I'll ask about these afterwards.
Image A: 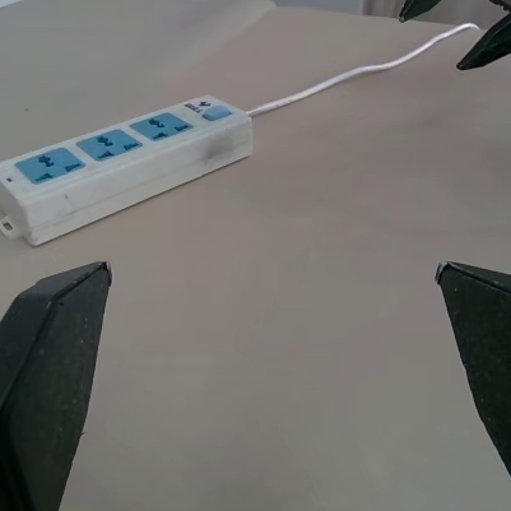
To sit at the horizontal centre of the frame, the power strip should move right.
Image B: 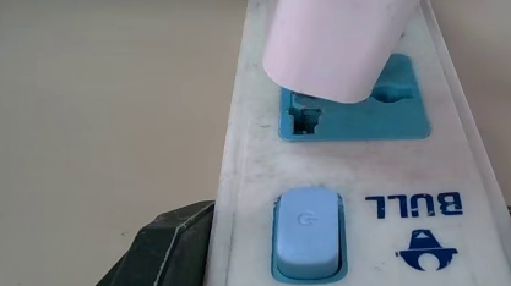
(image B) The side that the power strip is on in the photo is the right.
